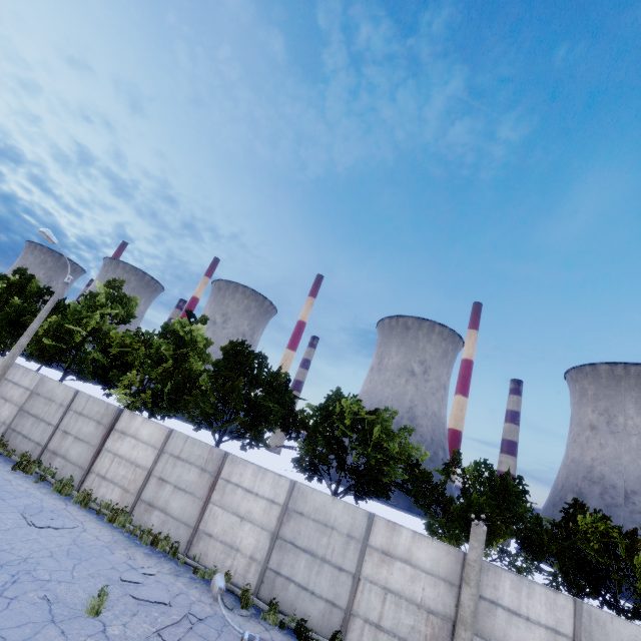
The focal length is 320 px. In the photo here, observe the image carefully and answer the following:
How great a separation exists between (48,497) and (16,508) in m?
1.80

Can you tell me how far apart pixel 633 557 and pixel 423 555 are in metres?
7.75

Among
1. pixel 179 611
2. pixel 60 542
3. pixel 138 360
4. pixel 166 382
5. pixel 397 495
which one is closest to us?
pixel 179 611

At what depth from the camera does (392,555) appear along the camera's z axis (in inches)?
408

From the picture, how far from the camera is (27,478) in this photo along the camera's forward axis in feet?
44.2

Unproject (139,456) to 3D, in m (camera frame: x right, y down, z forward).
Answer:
(-7.84, 5.89, 13.90)

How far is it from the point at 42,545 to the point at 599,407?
94.7m

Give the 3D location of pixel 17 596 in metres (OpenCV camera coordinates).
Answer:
(-6.72, 6.12, 7.11)

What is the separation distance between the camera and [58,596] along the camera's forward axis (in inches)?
296

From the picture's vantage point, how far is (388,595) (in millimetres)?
9938

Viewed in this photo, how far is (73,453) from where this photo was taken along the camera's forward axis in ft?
48.1

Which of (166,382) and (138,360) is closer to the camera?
(166,382)

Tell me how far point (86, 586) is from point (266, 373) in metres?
12.6

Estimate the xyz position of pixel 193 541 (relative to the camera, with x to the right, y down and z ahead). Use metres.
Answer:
(-4.70, 8.20, 11.90)

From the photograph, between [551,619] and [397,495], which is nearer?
[551,619]

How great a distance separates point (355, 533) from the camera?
10844 millimetres

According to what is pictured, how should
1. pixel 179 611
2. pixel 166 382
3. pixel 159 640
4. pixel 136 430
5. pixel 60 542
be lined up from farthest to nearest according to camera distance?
1. pixel 166 382
2. pixel 136 430
3. pixel 60 542
4. pixel 179 611
5. pixel 159 640

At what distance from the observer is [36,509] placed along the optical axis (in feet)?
36.3

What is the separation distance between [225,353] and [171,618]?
1239cm

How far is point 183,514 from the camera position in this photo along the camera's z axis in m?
12.4

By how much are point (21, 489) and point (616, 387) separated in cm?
9636

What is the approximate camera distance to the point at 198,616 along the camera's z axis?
8656 mm
